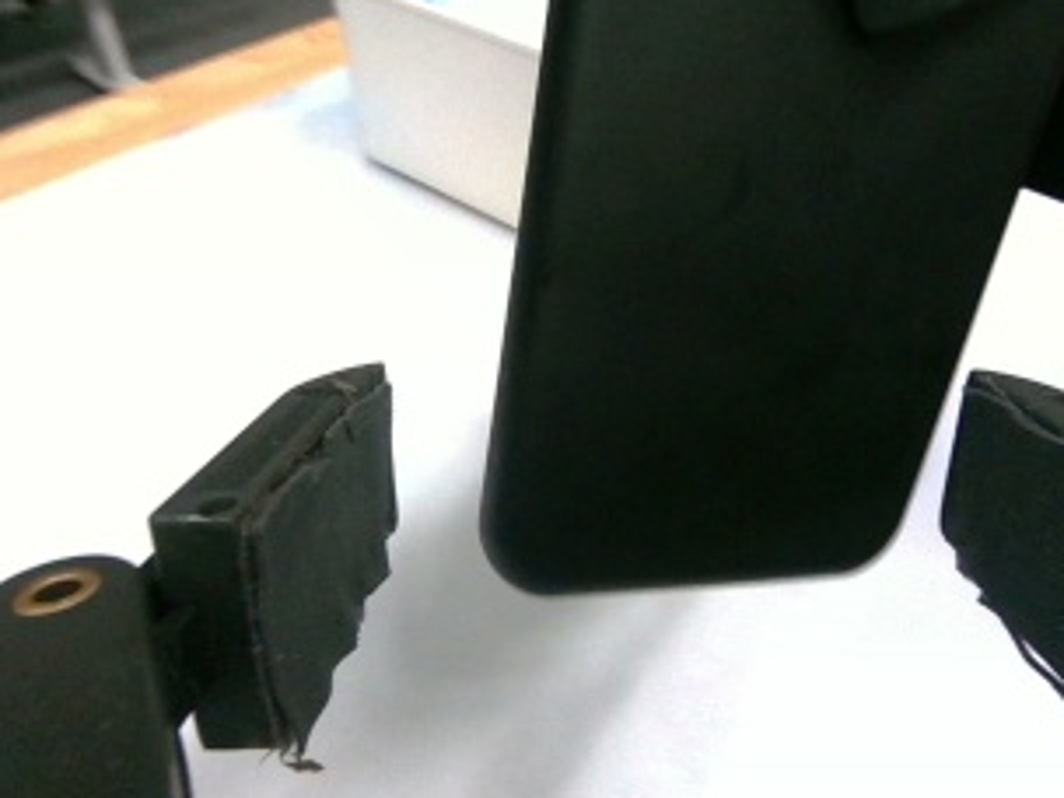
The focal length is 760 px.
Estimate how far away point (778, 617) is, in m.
0.241
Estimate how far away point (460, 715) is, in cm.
21.0
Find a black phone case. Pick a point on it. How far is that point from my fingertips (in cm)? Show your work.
Where the fingertips would meet: at (669, 403), depth ≈ 11.2 cm
Black phone case: at (778, 152), depth ≈ 8.2 cm
Forward = object depth - fingertip depth = 8.2 - 11.2 = -3.0 cm
Right of the fingertips ≈ 0.9 cm
Down from the fingertips ≈ -2.8 cm
Total distance = sqrt(forward^2 + right^2 + down^2) = sqrt((-3.0)^2 + 0.9^2 + (-2.8)^2) = 4.2 cm
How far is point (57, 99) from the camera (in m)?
1.554
